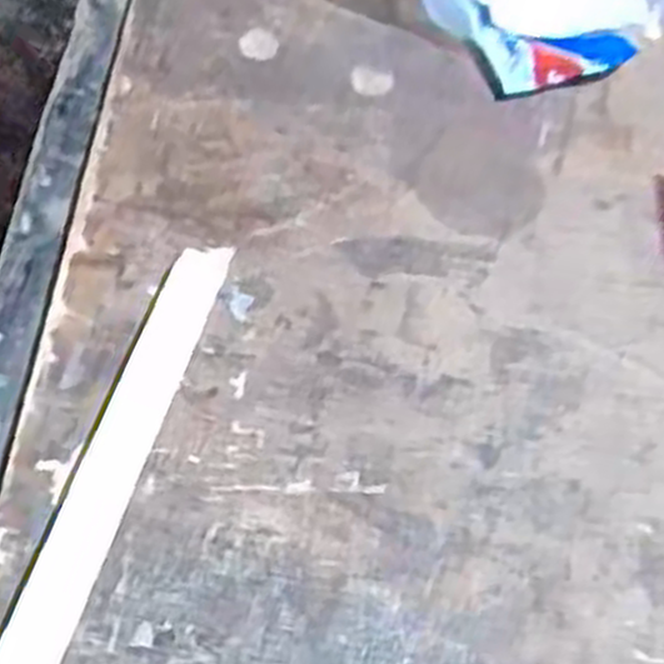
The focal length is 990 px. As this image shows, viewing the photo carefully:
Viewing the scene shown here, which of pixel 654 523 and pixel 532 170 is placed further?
pixel 532 170

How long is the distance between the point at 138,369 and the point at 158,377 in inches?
0.58

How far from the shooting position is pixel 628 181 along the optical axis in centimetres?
79.2

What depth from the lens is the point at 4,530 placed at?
0.627m

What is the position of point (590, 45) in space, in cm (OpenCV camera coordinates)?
(21.1, -23.3, 83.2)

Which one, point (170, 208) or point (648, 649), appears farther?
point (170, 208)

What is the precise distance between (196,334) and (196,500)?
0.127m

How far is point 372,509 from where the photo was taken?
0.651 m

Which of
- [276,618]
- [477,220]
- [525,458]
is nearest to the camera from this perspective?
[276,618]

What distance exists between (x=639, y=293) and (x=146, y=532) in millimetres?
399

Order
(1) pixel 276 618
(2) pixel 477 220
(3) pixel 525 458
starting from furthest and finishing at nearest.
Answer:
(2) pixel 477 220 > (3) pixel 525 458 > (1) pixel 276 618

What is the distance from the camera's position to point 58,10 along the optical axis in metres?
1.921

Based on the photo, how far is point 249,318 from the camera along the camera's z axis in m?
0.721

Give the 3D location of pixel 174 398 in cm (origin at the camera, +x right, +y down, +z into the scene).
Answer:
(-11.0, 4.6, 68.5)

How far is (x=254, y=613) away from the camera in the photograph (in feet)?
1.982

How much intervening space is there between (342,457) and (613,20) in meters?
0.468

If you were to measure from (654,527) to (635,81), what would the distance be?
38.5 cm

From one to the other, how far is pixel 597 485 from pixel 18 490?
0.385 metres

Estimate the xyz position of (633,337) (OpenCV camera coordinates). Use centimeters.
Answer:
(21.7, 0.4, 72.3)

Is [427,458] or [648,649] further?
[427,458]

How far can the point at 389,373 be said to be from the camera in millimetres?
702

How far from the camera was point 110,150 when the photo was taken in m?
0.798

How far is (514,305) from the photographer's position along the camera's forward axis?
728 millimetres
